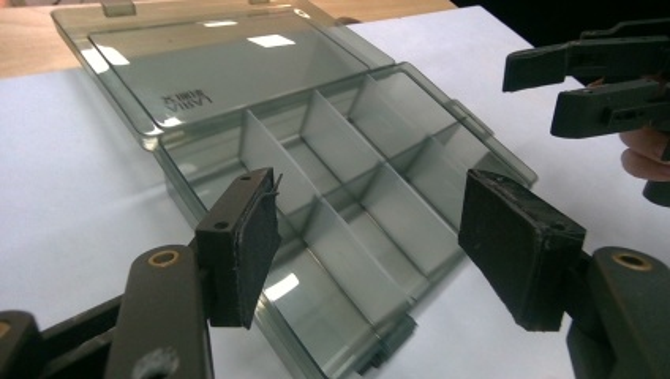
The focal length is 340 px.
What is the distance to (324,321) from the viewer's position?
17.4 cm

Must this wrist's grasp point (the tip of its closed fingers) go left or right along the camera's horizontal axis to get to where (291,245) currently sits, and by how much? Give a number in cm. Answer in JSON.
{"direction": "left", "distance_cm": 3.4}

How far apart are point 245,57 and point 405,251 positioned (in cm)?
19.6

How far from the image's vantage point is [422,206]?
18.7cm

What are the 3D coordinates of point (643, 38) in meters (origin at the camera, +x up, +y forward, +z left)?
(0.090, 0.204, -0.184)

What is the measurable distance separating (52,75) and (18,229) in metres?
0.11

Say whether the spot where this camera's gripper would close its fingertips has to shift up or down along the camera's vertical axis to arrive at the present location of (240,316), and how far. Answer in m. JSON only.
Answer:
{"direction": "down", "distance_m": 0.025}

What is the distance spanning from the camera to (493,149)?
0.801 feet

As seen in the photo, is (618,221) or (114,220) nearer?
(114,220)

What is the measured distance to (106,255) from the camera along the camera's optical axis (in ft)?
0.53

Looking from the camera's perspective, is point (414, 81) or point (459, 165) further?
point (414, 81)

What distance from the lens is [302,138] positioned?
0.24 m

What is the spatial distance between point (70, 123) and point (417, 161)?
0.695 ft

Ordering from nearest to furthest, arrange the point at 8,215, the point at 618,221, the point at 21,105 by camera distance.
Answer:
the point at 8,215
the point at 21,105
the point at 618,221

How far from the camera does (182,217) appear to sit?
0.18 m

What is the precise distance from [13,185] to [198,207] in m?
0.10

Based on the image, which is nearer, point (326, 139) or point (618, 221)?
point (326, 139)

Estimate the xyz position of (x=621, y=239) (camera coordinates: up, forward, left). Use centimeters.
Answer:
(-4.2, 29.0, -24.4)

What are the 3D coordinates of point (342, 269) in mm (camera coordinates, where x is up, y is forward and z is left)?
(-41, 178, -4)

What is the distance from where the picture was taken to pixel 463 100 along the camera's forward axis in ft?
1.13

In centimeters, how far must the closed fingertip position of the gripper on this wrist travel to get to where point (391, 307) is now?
7.3

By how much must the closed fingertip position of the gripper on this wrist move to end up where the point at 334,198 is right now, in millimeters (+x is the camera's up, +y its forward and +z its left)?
(-3, 72, 10)

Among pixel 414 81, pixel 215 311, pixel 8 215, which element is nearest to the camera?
pixel 215 311

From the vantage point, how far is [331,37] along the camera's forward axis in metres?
0.33

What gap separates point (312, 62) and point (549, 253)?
27.5 centimetres

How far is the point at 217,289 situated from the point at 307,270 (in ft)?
0.39

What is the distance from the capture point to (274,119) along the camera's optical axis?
217 mm
